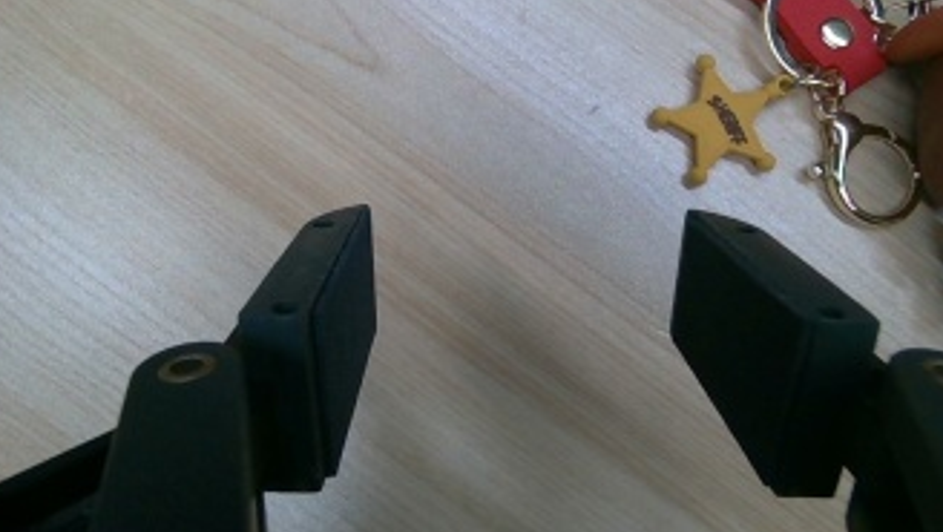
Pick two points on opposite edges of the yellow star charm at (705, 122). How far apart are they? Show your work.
Actual size ≈ 2.4 cm
Edge pixels: (654, 109), (757, 136)
Size in pixels = √((757 − 654)² + (136 − 109)²) = 106 px
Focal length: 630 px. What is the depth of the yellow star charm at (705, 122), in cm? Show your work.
Depth = focal length × actual size / size in pixels = 630 × 2.4 / 106 = 14.3 cm
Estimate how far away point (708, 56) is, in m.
0.144
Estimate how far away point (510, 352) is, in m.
0.136
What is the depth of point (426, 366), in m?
0.135
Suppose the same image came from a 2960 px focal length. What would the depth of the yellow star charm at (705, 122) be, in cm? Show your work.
Depth = focal length × actual size / size in pixels = 2960 × 2.4 / 106 = 67.0 cm
